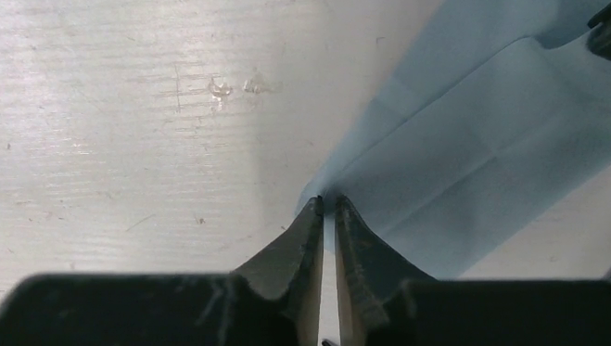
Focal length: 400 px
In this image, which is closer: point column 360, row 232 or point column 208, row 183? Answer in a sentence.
In the depth comparison of point column 360, row 232 and point column 208, row 183, the closer one is point column 360, row 232.
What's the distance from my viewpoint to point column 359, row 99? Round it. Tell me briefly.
Point column 359, row 99 is at a depth of 5 inches.
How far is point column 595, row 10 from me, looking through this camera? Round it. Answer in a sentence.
Looking through the camera, point column 595, row 10 is about 4 inches away.
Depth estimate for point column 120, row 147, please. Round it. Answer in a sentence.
Looking through the camera, point column 120, row 147 is about 6 inches away.
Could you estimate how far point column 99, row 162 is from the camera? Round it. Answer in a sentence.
In camera coordinates, point column 99, row 162 has a depth of 6 inches.
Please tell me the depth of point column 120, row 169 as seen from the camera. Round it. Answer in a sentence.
From the lens, point column 120, row 169 is about 6 inches away.
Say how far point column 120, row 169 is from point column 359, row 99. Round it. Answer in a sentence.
The distance from point column 120, row 169 to point column 359, row 99 is 4 inches.
